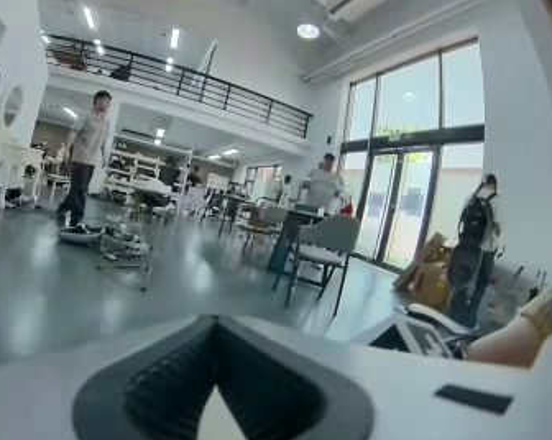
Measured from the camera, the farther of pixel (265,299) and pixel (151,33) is pixel (151,33).
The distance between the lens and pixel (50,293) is 1.0 m.
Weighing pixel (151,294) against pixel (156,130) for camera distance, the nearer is pixel (151,294).
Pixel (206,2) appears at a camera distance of 4.6 m.
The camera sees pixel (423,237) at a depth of 4.2 m.
